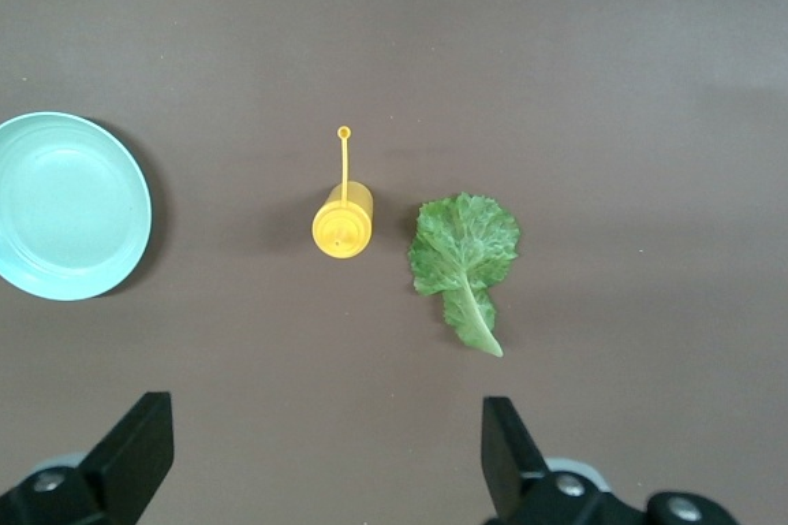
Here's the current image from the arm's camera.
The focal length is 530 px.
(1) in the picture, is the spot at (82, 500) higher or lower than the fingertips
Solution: lower
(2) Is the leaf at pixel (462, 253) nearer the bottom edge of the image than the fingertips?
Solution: no
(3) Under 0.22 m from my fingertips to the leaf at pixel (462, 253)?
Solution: no
